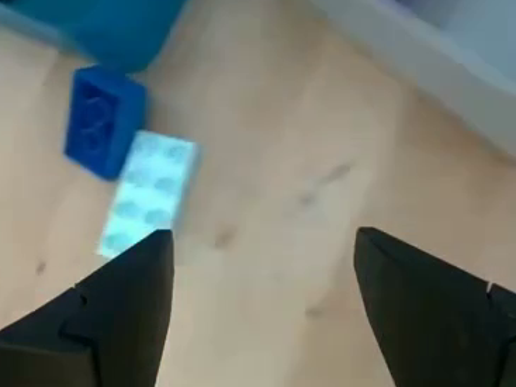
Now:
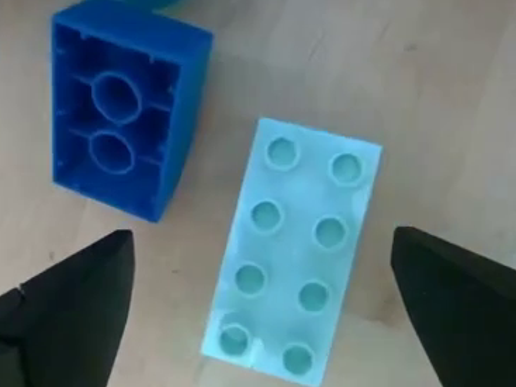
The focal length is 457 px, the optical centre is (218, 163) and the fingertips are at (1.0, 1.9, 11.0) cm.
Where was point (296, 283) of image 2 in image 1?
[144, 211]
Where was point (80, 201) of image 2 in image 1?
[76, 166]
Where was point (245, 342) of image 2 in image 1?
[114, 239]
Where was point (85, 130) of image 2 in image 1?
[81, 128]
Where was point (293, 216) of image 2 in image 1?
[147, 176]
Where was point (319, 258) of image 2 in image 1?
[157, 199]
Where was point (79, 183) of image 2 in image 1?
[75, 156]
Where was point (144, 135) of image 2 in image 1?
[106, 133]
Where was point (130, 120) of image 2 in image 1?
[100, 124]
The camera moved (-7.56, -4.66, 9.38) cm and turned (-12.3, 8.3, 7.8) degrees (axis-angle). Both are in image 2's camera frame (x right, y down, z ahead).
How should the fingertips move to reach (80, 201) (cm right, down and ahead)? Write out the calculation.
In image 1: (76, 166)
Lens distortion: small
With the camera's turn undone = (76, 166) rotated by (12.3, -8.3, -7.8) degrees = (-9, 90)
Shift in y = 90 − 201 = -111 px
Pixels from centre = 90 − 163 = -73 px
Depth = (focal length × move down − pixels from centre × move ahead) / shift = (457 × (-4.66) − (-73) × 9.38) / (-111) = (-2129.62 − (-684.74)) / (-111) = -1444.88 / (-111) = 13.0 cm
Right of the camera = (x − centre x) × depth / focal length = (80 − 218) × 13.0 / 457 = -3.9 cm
Down from the camera = (y − centre y) × depth / focal length = (201 − 163) × 13.0 / 457 = 1.1 cm
Offset = (right, down, depth) − fingertips = (-3.9, 1.1, 13.0) − (1.0, 1.9, 11.0) = (-4.9, -0.8, 2.0) cm
Between the fingers? no
